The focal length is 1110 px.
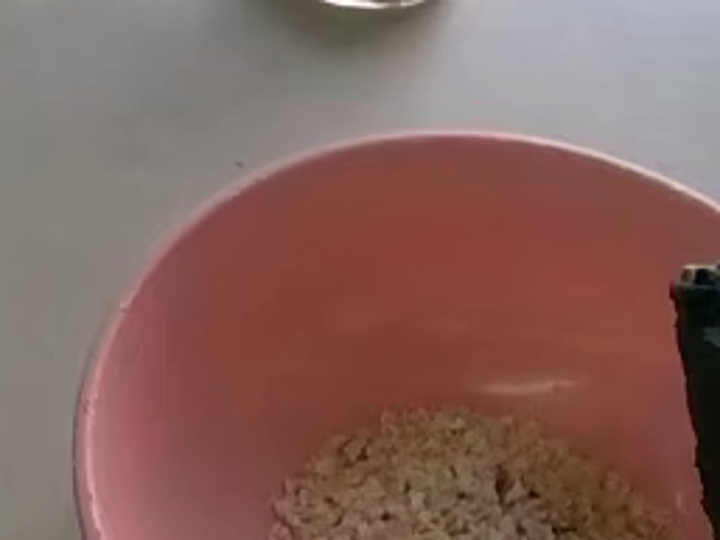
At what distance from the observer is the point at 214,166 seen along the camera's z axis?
293mm

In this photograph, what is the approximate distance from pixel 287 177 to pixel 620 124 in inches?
5.25

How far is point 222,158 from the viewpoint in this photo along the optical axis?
0.295 meters

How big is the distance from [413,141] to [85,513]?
0.094 meters

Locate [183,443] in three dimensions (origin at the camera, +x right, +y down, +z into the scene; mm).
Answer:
(-32, 32, 200)

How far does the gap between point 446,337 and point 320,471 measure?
37 millimetres

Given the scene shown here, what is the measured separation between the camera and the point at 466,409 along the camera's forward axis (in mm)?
232

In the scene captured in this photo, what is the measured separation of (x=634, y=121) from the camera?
1.016 ft

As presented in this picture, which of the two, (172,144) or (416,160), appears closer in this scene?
(416,160)

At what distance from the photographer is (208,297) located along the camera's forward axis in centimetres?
20.5

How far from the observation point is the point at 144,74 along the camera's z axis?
313mm

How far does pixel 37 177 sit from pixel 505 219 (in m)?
0.129

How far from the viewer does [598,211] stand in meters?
0.216

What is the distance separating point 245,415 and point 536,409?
57mm

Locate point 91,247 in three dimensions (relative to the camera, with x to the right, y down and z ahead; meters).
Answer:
(-0.067, -0.005, 0.271)

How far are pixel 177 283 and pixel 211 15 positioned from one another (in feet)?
0.513

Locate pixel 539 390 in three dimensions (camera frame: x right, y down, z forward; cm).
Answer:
(3.4, 2.4, 22.6)

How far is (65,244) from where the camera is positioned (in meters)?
0.271

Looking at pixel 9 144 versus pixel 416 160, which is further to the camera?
pixel 9 144

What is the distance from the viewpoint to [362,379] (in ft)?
0.760
